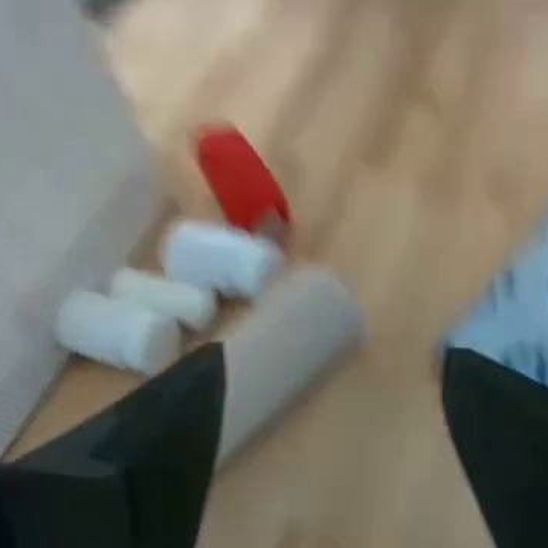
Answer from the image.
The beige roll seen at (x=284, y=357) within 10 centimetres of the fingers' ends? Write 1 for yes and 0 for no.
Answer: 0
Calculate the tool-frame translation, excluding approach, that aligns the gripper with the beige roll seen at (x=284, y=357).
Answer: left 1.3 centimetres, down 7.6 centimetres
